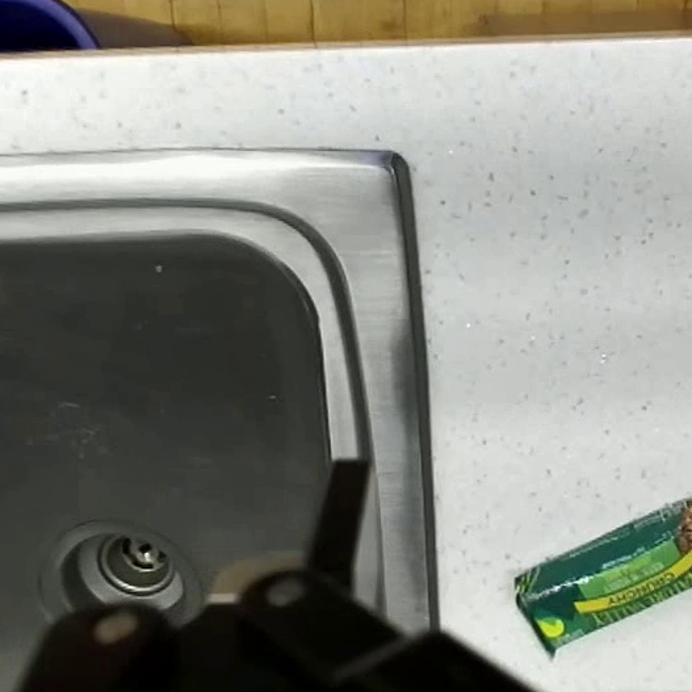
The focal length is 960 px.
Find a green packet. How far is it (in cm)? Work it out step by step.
Location: (691, 541)
Edges: (622, 525), (657, 601)
Size in the image = sqrt((657 - 622)**2 + (601 - 525)**2) = 84 px
Physical size ~ 4.5 cm
Distance from the camera = focal length * physical size / size in the image = 960 * 4.5 / 84 = 51.4 cm
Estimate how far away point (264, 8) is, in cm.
127.3
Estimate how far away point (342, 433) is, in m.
0.47
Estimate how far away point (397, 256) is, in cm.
43.3
